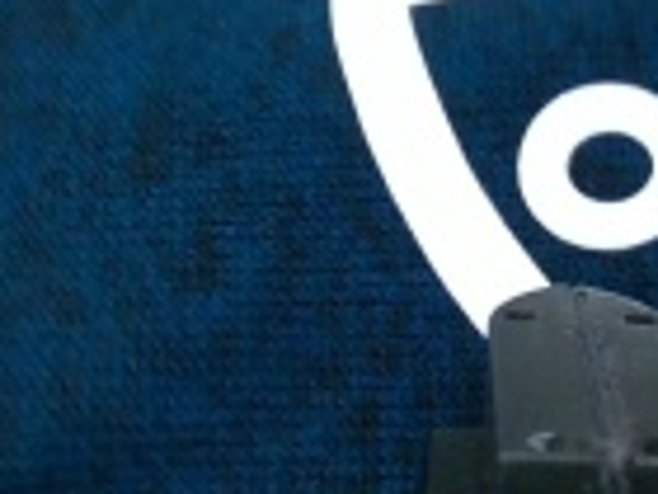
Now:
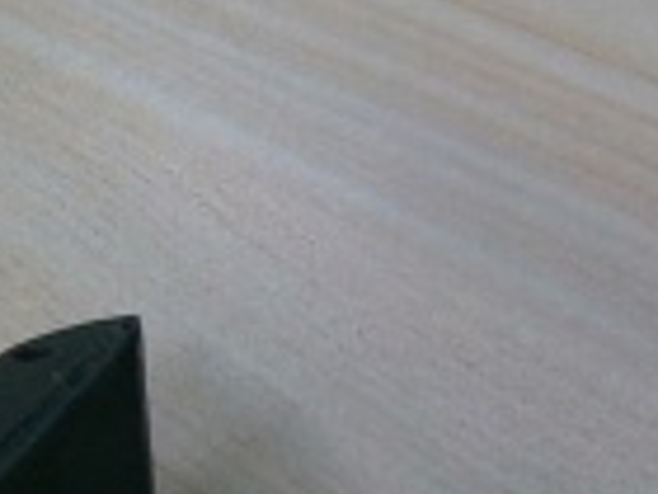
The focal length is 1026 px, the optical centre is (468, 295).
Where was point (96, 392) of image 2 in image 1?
on the gripper
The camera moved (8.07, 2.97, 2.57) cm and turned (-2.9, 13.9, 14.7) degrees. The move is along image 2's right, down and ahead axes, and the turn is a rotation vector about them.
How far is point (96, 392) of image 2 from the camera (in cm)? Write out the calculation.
Same point in image 1: it moves with the camera, so can't triangulate
Estimated depth ≈ 7.1 cm
